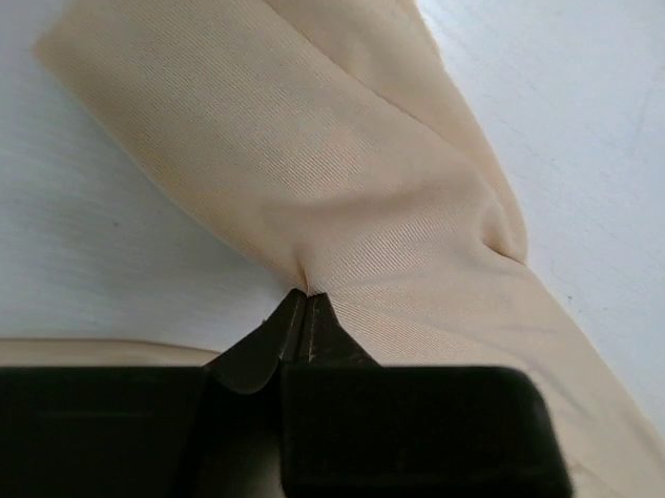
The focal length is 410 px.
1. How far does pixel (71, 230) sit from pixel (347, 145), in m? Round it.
0.10
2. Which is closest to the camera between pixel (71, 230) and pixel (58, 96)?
pixel (58, 96)
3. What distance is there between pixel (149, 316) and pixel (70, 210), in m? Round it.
0.05
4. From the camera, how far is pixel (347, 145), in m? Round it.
0.14
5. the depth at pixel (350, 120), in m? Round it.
0.14
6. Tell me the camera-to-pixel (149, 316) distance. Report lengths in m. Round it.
0.16
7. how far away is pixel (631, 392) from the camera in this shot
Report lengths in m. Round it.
0.33
